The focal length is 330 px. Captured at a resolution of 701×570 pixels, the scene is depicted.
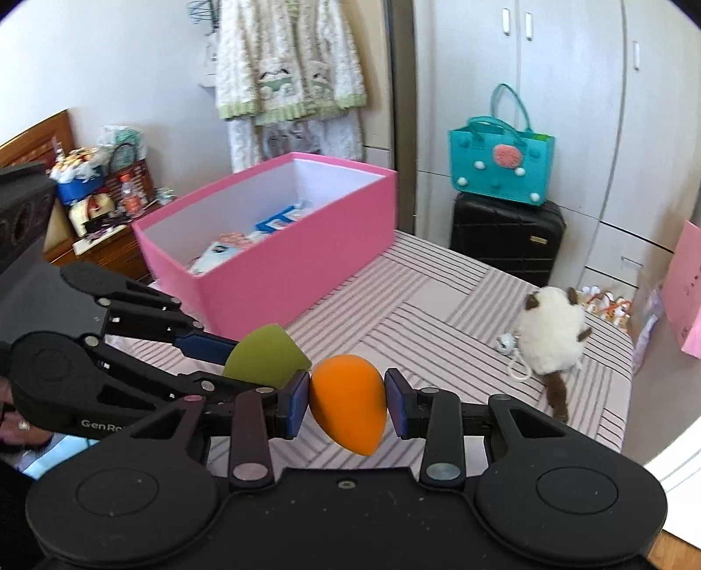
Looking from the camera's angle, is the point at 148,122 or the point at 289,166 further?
the point at 148,122

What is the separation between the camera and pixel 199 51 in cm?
104.6

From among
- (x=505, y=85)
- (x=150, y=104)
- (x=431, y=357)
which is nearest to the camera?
(x=431, y=357)

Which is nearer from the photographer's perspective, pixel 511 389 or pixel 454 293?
pixel 511 389

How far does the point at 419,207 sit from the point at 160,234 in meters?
1.02

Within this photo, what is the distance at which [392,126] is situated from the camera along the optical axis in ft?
2.76

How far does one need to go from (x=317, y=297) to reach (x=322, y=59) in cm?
103.2

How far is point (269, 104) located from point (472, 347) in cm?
97.6

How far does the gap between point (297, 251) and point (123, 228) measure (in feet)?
3.25

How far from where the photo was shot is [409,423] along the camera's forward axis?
0.10m

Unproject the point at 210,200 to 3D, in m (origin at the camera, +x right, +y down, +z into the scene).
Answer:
(-0.186, -0.142, 0.404)

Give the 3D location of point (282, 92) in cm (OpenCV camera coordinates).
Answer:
(-20.7, -68.5, 88.2)

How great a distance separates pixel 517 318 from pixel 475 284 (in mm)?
70

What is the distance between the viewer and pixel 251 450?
7.0cm

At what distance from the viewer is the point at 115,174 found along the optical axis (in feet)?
3.28

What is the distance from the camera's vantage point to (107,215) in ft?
3.16

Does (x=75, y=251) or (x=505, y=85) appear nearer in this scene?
(x=505, y=85)

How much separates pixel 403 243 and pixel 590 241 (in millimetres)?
856

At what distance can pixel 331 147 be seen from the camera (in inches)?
48.98

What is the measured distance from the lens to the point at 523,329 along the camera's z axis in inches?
10.65

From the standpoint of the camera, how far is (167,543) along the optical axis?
0.04 meters

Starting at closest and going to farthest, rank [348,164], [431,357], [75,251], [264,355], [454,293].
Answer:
[264,355]
[431,357]
[454,293]
[348,164]
[75,251]

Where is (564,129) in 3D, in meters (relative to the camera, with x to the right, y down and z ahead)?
(0.654, -0.524, 0.713)
